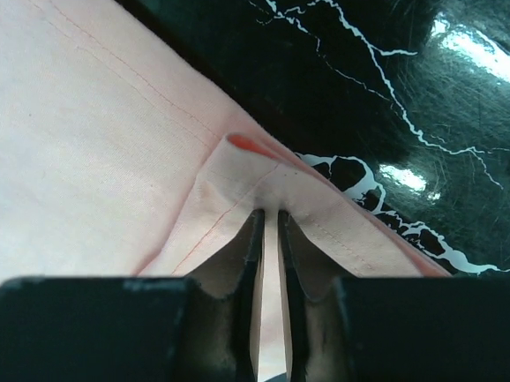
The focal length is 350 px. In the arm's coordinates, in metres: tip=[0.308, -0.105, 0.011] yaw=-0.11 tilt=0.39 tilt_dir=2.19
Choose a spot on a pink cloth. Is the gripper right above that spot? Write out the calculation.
Pink cloth: pixel (128, 168)
Where the gripper would land: (274, 209)
Gap right in the picture ~ -0.074 m
Gap up in the picture ~ 0.010 m
Picture right, in the arm's axes = (cos(yaw), sin(yaw)) = (cos(-0.11), sin(-0.11)) = (0.994, -0.110)
Picture up, in the arm's axes = (-sin(yaw), cos(yaw)) = (0.110, 0.994)
Move = gap right * picture right + gap up * picture up = -0.074 * (0.994, -0.110) + 0.010 * (0.110, 0.994) = (-0.072, 0.018) m
New position = tip + move = (0.308, -0.105) + (-0.072, 0.018) = (0.236, -0.087) m
Distance to move = sqrt((-0.072)**2 + 0.018**2) = 0.074 m
Lined up (within 0.02 m)? 0.074 >= 0.02, so no
